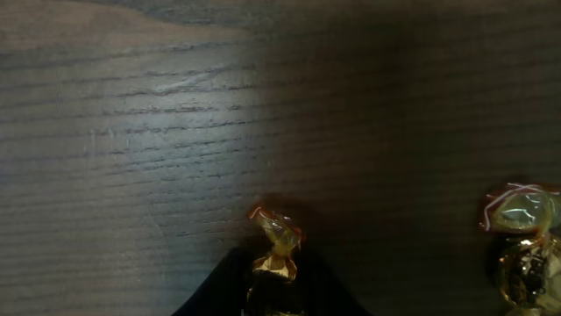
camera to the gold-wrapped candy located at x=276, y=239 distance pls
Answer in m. ~0.086 m
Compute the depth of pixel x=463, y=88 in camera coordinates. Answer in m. ~0.087 m
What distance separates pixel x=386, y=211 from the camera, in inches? ~3.7 in
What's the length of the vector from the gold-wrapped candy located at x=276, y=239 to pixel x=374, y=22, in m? ~0.071 m
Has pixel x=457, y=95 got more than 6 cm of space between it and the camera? yep
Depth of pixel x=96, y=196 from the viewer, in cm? ~9.3 cm
